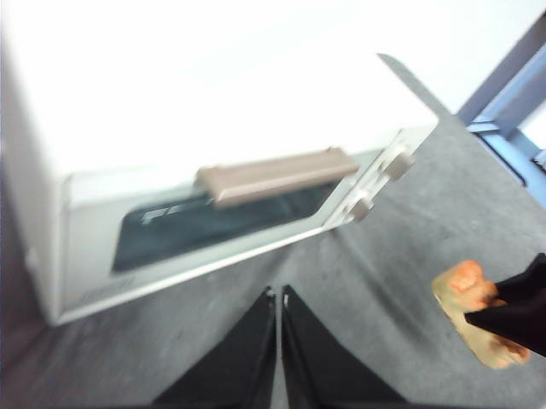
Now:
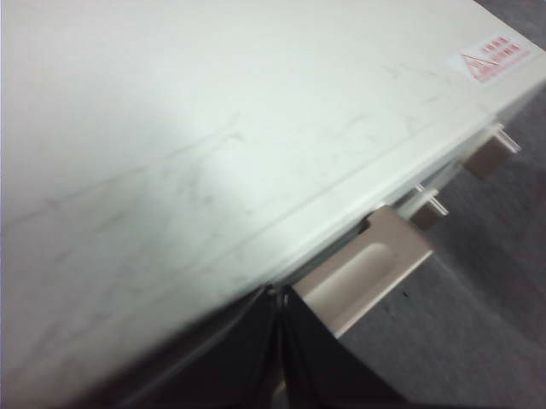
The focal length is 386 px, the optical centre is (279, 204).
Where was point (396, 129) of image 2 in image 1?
[350, 117]
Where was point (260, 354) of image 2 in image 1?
on the gripper
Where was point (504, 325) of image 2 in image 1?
[401, 306]
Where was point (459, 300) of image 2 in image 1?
[374, 284]
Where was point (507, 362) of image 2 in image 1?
[400, 328]
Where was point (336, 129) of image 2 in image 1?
[323, 108]
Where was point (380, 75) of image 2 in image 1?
[347, 97]
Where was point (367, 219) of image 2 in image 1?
[331, 149]
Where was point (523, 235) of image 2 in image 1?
[423, 260]
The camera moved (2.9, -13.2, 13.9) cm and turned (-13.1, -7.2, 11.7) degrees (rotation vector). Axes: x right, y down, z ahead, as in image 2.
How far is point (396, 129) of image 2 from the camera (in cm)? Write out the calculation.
In image 1: (350, 117)
Lens distortion: small
With the camera's turn undone = (350, 117) rotated by (13.1, 7.2, -11.7) degrees = (379, -7)
Shift in y = -7 - 129 = -136 px
Pixels from centre = -7 - 204 = -211 px
Depth = (focal length * move down - pixels from centre * move ahead) / shift = (386 * (-13.2) - (-211) * 13.9) / (-136) = (-5095.2 - (-2932.9)) / (-136) = -2162.3 / (-136) = 15.9 cm
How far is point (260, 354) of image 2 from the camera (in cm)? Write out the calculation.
In image 1: it moves with the camera, so can't triangulate
Depth ≈ 8.1 cm
